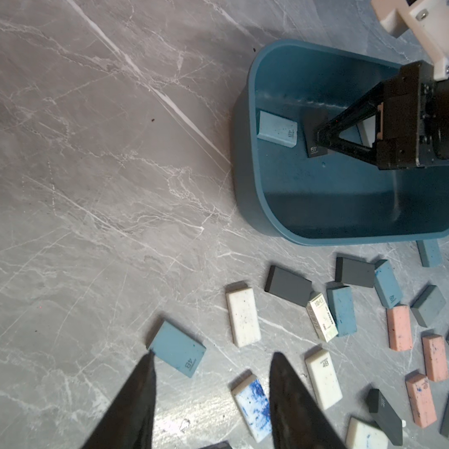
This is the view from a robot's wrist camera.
Shift needed to aim at the pale blue rectangular rubber eraser @ <275, 128>, excluding any forward motion?
right: 62 mm, up: 27 mm
Is the pale blue rectangular rubber eraser @ <275, 128> still farther away than 300 mm along the line the tool tip is pointing? (yes/no)
no
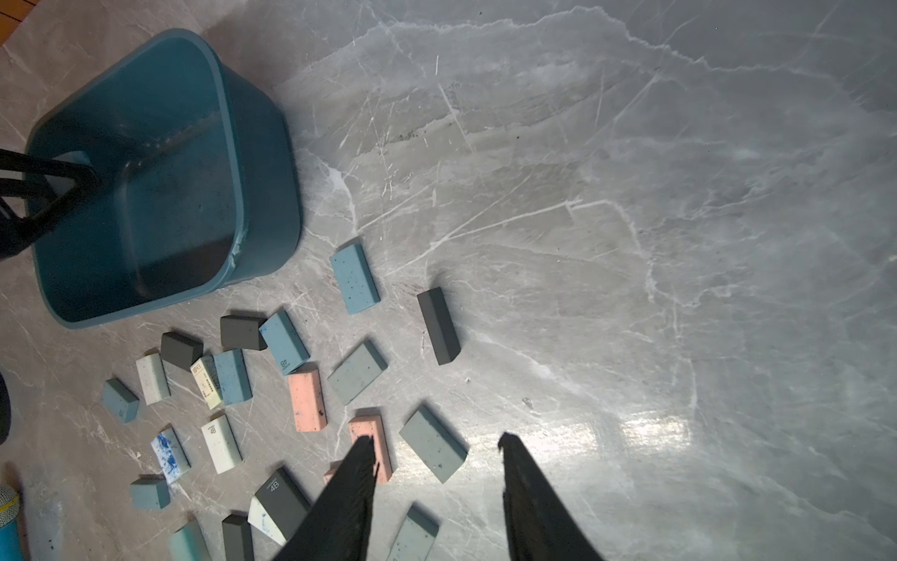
Is the pink eraser @ <306, 396> still farther away than 74 mm along the line the tool tip is pointing? (yes/no)
yes
